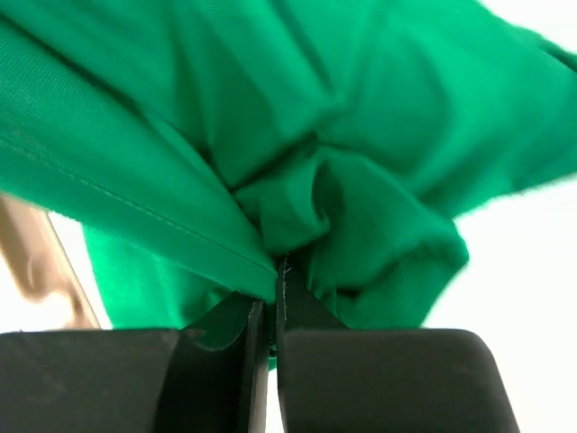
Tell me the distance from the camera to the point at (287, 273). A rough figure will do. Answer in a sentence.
From the lens, the point at (287, 273) is about 12 cm away.
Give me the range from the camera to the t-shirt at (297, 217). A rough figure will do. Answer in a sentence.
Looking through the camera, the t-shirt at (297, 217) is about 13 cm away.
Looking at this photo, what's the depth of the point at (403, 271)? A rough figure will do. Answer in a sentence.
From the lens, the point at (403, 271) is about 13 cm away.
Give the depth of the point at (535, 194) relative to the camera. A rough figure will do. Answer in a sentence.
The camera sees the point at (535, 194) at a depth of 14 cm.
